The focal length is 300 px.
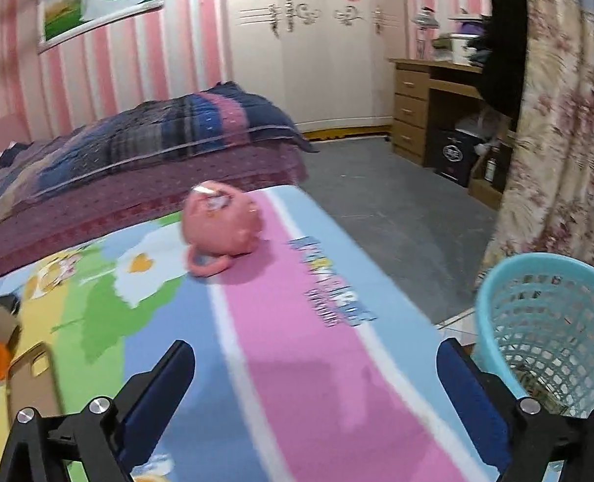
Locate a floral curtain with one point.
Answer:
(573,143)

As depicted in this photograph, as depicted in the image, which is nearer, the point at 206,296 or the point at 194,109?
the point at 206,296

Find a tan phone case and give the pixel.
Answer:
[35,379]

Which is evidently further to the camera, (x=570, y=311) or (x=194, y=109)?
(x=194, y=109)

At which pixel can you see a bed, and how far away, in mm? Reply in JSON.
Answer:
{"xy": [142, 143], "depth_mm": 925}

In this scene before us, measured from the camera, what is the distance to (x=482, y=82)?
1.10m

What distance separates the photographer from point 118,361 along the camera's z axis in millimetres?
220

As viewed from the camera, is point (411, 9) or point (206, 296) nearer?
point (206, 296)

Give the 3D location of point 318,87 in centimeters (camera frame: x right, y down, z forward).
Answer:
(16.6, -127.8, 228.6)

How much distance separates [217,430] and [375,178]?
1.76m

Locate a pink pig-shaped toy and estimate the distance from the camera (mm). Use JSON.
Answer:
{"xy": [220, 227], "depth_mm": 300}

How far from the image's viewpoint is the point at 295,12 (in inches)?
74.51

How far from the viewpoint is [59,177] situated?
2.789 feet

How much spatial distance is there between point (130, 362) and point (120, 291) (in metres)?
0.10

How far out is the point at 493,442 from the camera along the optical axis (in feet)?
0.18

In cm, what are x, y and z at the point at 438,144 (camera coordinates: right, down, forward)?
(90.7, -64.1, 174.2)

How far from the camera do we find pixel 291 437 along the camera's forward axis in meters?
0.17

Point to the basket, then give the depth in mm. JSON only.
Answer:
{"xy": [500, 290], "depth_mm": 264}

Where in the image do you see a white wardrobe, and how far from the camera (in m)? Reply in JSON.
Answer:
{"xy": [313, 46], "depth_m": 2.087}

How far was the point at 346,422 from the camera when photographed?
17.2 centimetres

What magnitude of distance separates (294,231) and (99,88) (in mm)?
2988

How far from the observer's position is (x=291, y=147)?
40.78 inches

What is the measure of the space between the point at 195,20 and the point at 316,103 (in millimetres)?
1456
